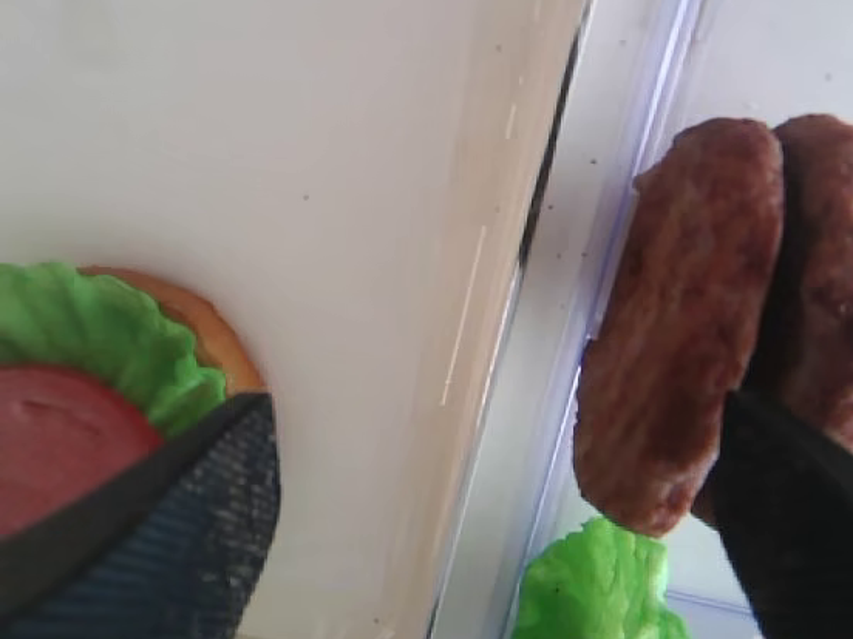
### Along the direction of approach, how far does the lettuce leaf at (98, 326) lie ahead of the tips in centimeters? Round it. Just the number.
9

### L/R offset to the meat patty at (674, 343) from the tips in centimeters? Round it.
3 right

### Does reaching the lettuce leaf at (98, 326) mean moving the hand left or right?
left

